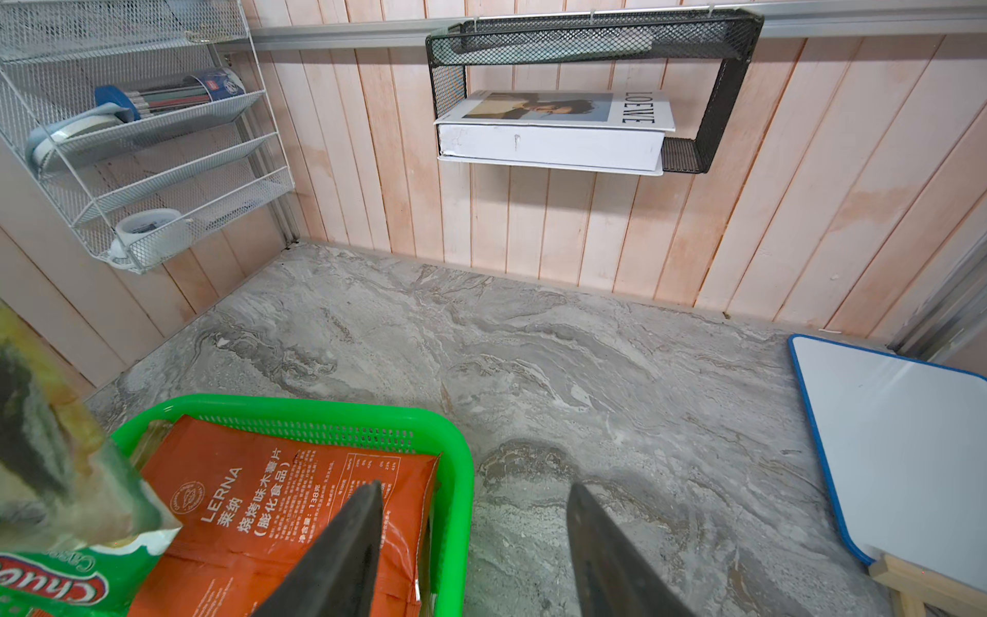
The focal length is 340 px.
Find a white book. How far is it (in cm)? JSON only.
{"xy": [598, 131], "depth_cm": 38.1}
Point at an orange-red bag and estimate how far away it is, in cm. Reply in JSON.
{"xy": [255, 491], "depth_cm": 33.9}
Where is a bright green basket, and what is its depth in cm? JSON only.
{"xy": [396, 429], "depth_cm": 35.8}
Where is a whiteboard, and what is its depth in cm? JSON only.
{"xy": [879, 446], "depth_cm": 39.2}
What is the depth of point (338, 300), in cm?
67.6
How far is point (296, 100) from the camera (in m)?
0.685
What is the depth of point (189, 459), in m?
0.356
